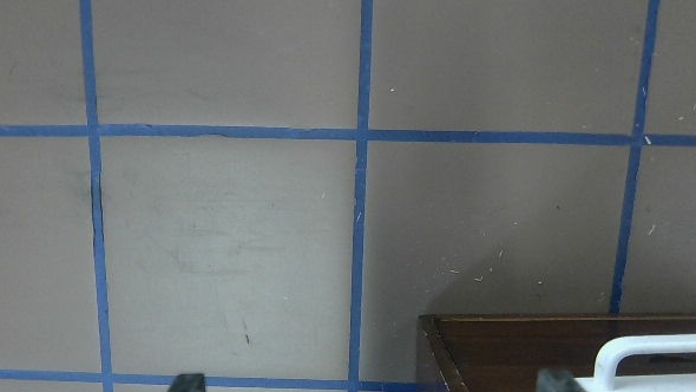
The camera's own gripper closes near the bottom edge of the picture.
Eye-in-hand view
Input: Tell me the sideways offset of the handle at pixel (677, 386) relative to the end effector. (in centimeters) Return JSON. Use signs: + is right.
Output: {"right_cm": 21}
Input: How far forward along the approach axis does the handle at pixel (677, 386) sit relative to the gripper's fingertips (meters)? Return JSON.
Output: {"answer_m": 0.19}
